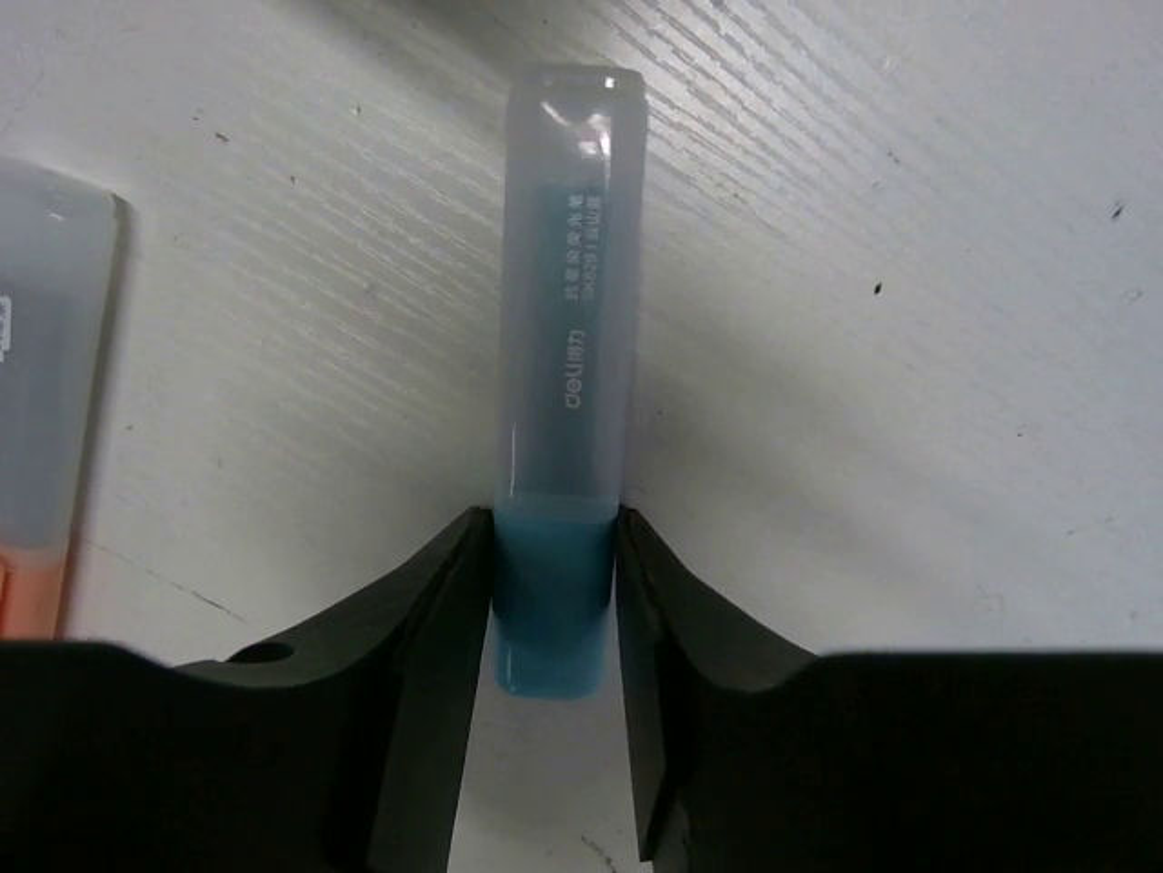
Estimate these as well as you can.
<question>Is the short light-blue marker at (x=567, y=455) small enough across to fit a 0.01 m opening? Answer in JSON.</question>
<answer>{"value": false}</answer>
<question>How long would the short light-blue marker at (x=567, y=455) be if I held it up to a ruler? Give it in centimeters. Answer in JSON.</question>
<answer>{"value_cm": 12}</answer>
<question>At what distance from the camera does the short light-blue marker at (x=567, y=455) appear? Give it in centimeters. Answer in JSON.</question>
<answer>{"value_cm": 13}</answer>
